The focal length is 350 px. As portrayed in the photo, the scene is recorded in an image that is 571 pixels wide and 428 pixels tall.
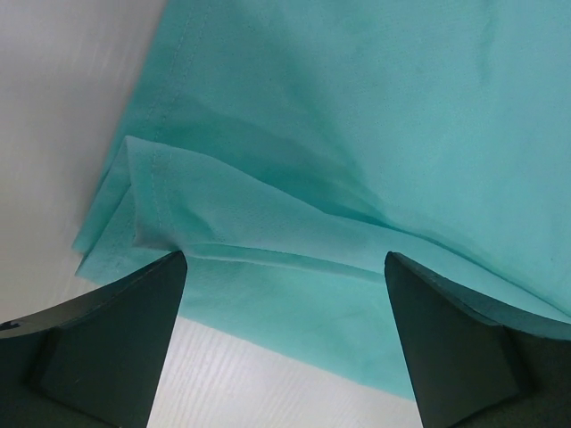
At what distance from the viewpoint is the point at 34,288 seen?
0.175 metres

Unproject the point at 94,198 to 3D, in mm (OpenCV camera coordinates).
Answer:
(-91, -10, 164)

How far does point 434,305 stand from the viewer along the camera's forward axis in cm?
9.9

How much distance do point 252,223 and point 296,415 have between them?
5.80 inches

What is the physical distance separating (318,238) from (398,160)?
2.28 inches

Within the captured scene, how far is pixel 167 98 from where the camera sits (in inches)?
6.03

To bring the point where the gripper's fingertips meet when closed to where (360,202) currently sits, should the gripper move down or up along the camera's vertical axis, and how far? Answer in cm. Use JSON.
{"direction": "up", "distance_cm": 2.6}

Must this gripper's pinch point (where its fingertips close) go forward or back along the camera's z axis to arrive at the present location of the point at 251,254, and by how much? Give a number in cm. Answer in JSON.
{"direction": "forward", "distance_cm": 3.0}

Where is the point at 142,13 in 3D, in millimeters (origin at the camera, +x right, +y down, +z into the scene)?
(-59, -84, 141)

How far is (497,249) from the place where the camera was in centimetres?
21.4

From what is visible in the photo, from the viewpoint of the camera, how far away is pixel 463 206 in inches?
7.85

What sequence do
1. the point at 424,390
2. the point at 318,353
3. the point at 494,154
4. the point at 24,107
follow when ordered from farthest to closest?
the point at 318,353, the point at 494,154, the point at 24,107, the point at 424,390

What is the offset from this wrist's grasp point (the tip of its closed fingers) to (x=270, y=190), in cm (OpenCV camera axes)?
(-0.7, -3.1, 2.2)

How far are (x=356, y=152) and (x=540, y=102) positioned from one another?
0.103m

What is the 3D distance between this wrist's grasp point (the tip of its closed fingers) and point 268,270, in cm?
4.4

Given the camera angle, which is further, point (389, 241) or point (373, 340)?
point (373, 340)

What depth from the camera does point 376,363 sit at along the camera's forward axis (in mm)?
231

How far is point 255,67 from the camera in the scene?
0.155 meters

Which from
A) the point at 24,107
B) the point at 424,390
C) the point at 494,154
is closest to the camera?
the point at 424,390

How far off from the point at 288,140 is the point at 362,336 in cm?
13.2

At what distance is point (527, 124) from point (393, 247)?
9.8 centimetres

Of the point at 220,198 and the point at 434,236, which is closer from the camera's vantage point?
the point at 220,198

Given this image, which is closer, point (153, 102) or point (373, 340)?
point (153, 102)

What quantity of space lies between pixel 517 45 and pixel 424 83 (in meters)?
0.050

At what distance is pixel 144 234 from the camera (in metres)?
0.161

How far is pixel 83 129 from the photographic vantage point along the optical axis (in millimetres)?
152

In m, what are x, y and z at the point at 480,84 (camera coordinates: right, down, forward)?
(0.097, -0.068, 0.175)
